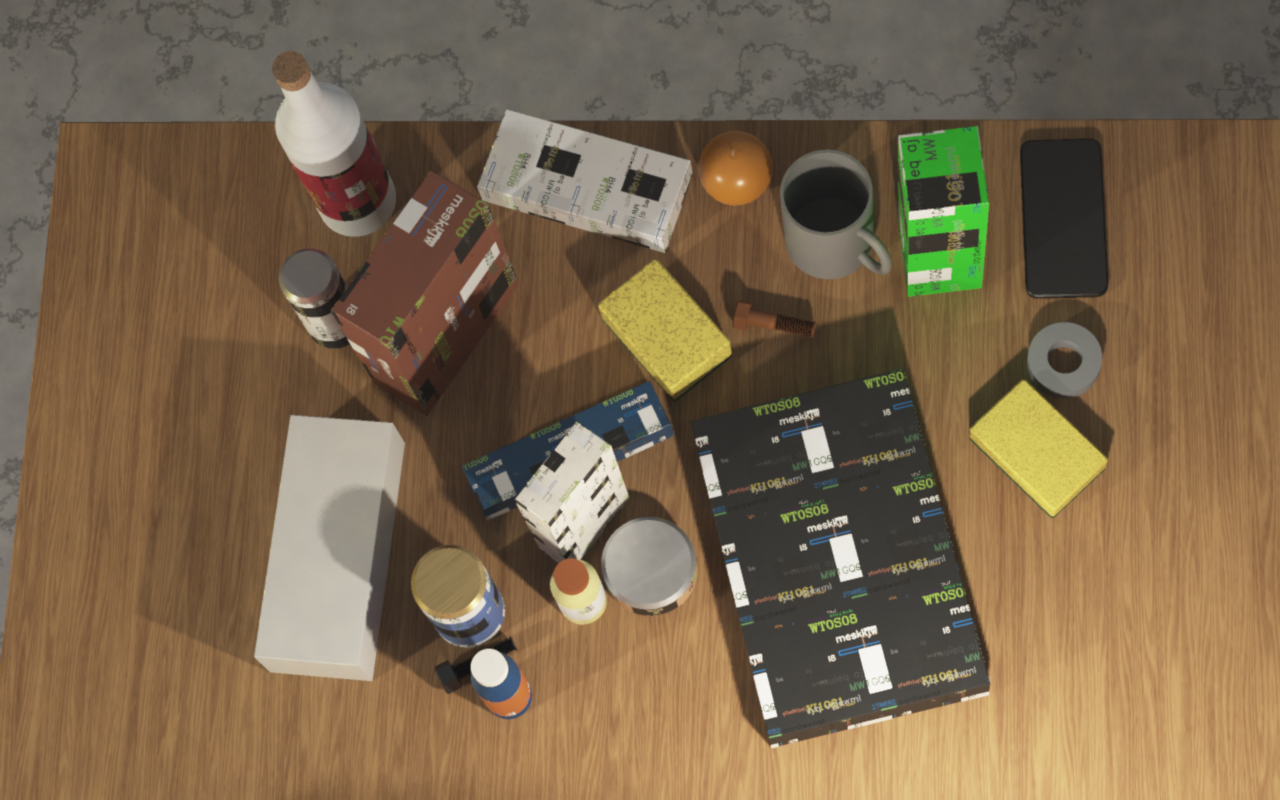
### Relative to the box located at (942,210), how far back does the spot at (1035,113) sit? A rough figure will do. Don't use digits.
one hundred twenty-three centimetres

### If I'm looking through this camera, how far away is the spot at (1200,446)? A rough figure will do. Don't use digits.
two hundred forty-one centimetres

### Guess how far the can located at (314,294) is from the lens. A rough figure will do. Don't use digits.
two hundred thirty-nine centimetres

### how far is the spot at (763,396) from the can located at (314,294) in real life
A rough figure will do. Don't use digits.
forty-two centimetres

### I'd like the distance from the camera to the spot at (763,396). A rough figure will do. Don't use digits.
two hundred forty-seven centimetres

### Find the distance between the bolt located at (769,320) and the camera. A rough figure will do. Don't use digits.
two hundred forty-seven centimetres

